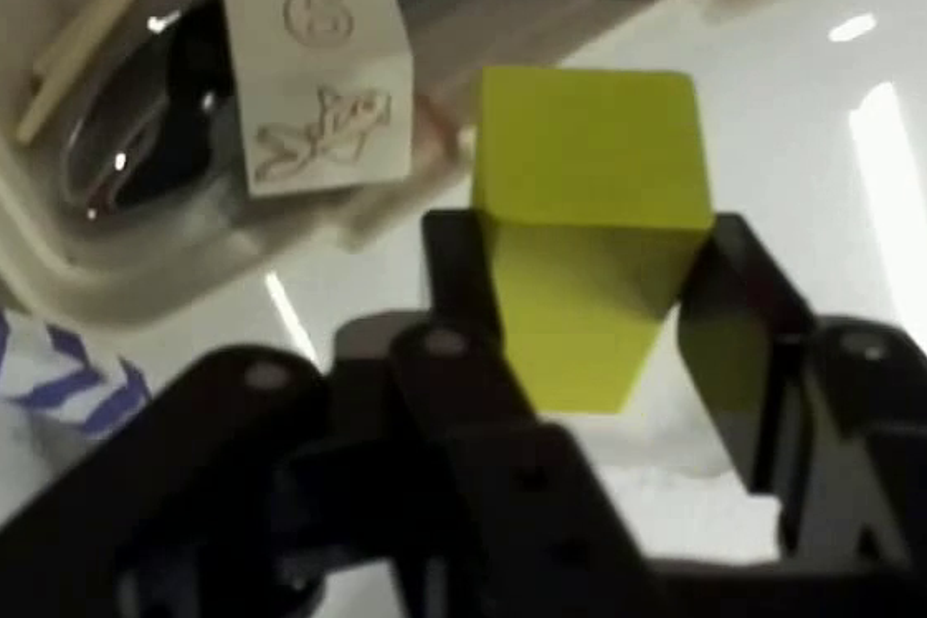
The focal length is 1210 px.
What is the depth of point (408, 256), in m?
0.271
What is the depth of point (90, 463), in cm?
10.6
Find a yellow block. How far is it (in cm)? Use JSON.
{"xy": [589, 142], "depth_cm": 16.2}
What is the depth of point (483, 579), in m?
0.088
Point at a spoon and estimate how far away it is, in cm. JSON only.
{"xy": [147, 151], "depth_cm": 22.1}
